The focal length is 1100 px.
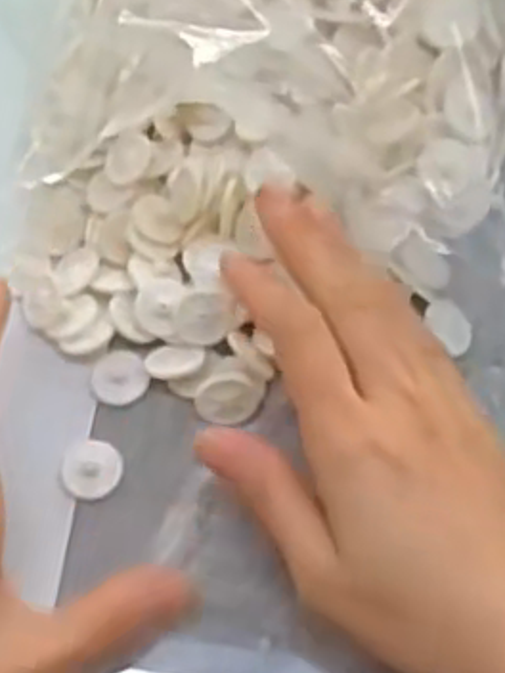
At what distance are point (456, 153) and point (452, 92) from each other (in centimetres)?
2.4

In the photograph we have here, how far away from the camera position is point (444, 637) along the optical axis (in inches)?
12.63

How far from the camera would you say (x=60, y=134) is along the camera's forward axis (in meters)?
0.43

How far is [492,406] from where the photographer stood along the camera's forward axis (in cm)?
41.6

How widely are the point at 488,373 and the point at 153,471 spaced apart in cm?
13.2

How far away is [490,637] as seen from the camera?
0.32m

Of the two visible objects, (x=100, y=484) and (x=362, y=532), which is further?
(x=100, y=484)

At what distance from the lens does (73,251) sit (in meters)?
0.43

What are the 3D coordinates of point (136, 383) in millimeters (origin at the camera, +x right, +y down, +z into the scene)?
(-43, 17, 411)

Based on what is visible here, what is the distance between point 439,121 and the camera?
0.41 meters

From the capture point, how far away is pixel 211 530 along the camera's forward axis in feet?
1.29

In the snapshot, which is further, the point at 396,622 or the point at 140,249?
the point at 140,249

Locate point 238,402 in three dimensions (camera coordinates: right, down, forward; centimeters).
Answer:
(-0.5, 2.4, 40.1)

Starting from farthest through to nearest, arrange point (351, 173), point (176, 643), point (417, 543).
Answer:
point (351, 173)
point (176, 643)
point (417, 543)

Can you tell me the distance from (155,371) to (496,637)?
6.25 inches

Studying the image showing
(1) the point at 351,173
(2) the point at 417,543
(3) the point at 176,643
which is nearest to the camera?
(2) the point at 417,543

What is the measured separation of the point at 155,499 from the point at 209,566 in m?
0.03

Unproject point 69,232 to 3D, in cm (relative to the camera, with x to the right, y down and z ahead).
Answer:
(-7.2, -4.1, 43.5)

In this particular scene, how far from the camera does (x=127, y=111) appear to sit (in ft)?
1.42

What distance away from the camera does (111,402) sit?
411 millimetres

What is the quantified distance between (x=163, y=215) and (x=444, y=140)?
0.11 metres

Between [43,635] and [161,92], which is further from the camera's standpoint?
[161,92]

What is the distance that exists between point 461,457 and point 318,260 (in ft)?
0.26
